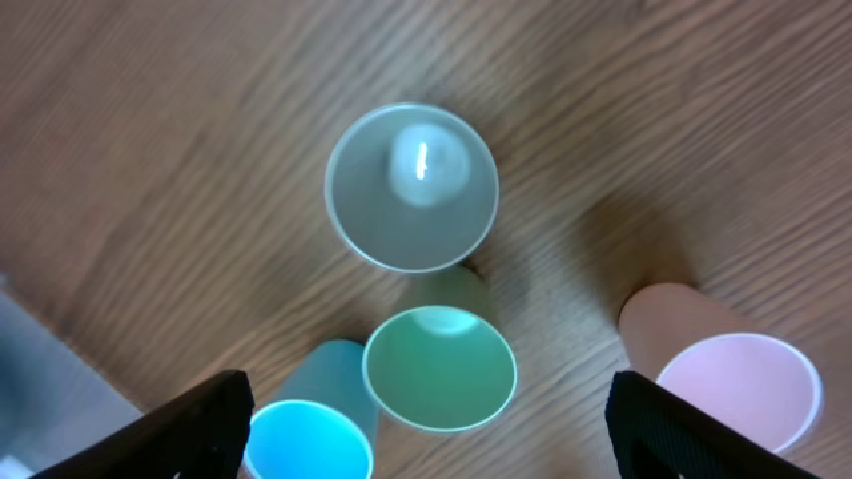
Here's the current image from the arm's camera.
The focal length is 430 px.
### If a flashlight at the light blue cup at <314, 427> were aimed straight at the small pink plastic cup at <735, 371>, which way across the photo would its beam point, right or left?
Right

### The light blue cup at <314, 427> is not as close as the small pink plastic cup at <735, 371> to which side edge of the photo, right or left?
Right

